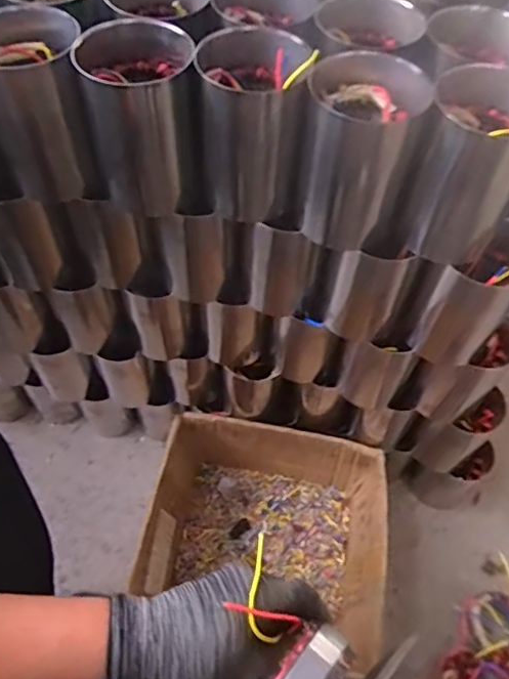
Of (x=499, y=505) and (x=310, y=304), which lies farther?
(x=499, y=505)

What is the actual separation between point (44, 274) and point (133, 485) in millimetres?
402

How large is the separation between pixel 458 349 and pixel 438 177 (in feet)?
0.699

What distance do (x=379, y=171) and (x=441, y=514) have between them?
653 millimetres

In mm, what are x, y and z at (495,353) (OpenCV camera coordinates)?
(271, 16, 640)

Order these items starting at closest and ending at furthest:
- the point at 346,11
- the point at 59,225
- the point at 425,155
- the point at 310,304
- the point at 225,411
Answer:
the point at 425,155 → the point at 346,11 → the point at 59,225 → the point at 310,304 → the point at 225,411

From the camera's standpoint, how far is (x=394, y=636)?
0.816 meters

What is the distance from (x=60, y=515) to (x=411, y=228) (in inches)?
26.73

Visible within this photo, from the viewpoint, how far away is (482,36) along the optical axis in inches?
19.18

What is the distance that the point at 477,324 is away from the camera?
558 millimetres

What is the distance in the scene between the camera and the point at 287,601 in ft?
1.406

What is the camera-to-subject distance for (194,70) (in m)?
0.430

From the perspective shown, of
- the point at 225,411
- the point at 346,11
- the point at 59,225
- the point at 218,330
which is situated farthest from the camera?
the point at 225,411

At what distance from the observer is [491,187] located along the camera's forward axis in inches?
17.46

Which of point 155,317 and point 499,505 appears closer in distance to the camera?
point 155,317

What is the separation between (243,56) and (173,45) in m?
0.059

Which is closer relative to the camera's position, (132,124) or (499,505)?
(132,124)

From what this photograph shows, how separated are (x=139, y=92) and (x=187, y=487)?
1.987 feet

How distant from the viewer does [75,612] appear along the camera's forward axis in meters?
0.408

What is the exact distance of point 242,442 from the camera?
85.4cm

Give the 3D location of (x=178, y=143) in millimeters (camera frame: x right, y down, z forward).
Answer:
(-64, -165, 478)

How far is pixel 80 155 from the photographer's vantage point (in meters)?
0.498

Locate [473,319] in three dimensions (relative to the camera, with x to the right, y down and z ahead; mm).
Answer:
(215, -20, 557)
